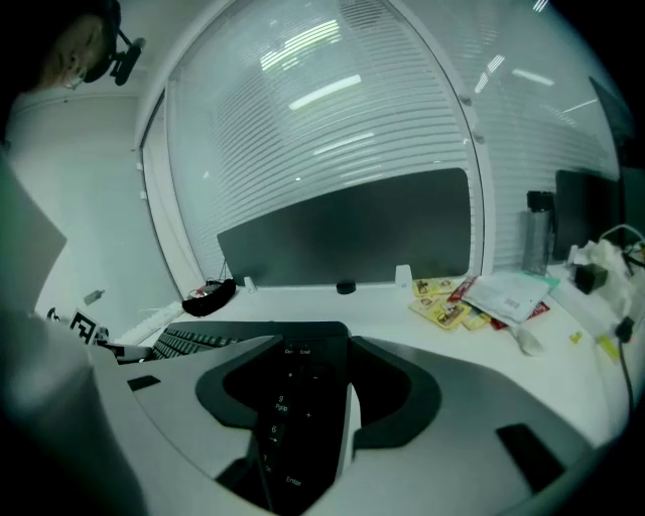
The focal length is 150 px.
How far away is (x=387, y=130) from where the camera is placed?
26.7 cm

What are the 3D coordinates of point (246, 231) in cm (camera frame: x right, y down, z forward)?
(-24.3, -9.7, 46.6)

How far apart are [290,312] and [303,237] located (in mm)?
196

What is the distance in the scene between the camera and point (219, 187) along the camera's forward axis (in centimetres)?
50.5

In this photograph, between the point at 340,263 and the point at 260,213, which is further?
the point at 260,213

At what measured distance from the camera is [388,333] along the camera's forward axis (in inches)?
9.11

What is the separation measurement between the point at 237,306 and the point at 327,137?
0.567m

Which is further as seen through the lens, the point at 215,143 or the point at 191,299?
the point at 191,299

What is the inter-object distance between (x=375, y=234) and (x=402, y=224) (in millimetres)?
62

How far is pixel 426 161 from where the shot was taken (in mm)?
261

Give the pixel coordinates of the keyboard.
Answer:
(293, 404)

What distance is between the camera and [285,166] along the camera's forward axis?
390 millimetres

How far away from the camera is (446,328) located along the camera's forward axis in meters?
0.190

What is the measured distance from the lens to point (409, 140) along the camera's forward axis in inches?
10.16

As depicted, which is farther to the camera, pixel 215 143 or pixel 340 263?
pixel 215 143

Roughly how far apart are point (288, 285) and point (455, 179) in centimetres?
51.5

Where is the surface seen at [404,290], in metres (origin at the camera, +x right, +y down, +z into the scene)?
(0.192, 0.068, 0.321)

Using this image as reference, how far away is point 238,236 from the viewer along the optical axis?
490 mm
